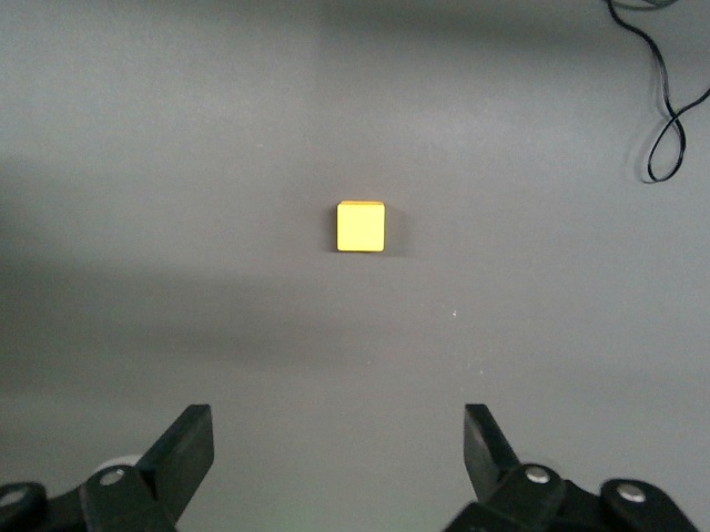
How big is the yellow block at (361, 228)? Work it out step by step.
Physical size ≈ 5.4 cm
Edges: (361, 201), (361, 251)
Size in pixels = 251 - 201 = 50 px
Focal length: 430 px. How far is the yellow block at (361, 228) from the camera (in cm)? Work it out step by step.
Distance = focal length × physical size / size in pixels = 430 × 5.4 / 50 = 46.4 cm
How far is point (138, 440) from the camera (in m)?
0.587
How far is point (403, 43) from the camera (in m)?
0.473
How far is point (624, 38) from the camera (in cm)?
46.8
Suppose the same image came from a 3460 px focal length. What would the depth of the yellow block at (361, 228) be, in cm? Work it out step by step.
Distance = focal length × physical size / size in pixels = 3460 × 5.4 / 50 = 373.7 cm
